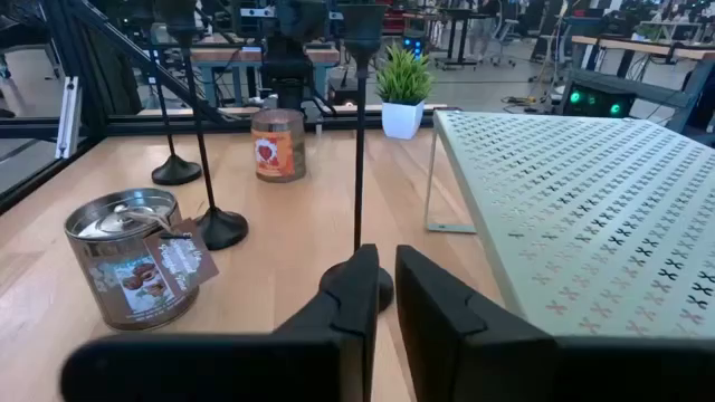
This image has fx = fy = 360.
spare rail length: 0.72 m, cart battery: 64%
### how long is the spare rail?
the spare rail is 0.72 m long.

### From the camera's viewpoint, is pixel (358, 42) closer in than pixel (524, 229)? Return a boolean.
False

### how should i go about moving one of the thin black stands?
grip it firmly low on the pole near the base and keep it upright so it doesn't tip over.

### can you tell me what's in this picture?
a robot gripper is pointing over a wooden table with a couple of tins, some thin black stands, a small potted plant and a pale perforated metal rack, with a busy workshop behind.

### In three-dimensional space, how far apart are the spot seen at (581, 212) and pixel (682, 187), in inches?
About 3.6 inches.

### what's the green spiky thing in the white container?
it's a small potted plant, probably an artificial one.

